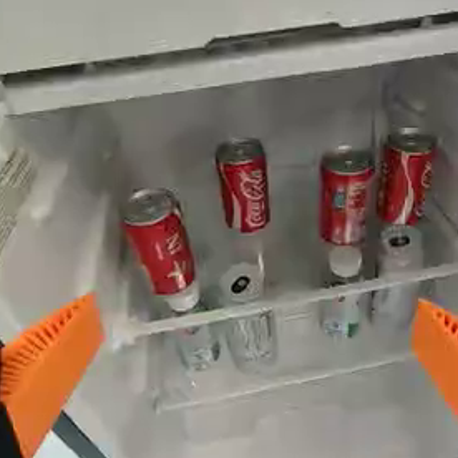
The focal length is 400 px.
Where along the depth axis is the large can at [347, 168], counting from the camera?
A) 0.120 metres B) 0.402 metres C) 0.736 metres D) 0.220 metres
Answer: B
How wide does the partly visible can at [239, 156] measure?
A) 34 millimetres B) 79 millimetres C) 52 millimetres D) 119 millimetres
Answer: C
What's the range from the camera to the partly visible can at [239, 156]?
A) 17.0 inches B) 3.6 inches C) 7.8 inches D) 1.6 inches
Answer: A
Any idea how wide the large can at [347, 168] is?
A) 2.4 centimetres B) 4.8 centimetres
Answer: B
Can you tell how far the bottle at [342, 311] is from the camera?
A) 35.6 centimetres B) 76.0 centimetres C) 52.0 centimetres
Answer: C
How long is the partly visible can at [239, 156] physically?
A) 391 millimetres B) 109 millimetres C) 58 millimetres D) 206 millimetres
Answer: B
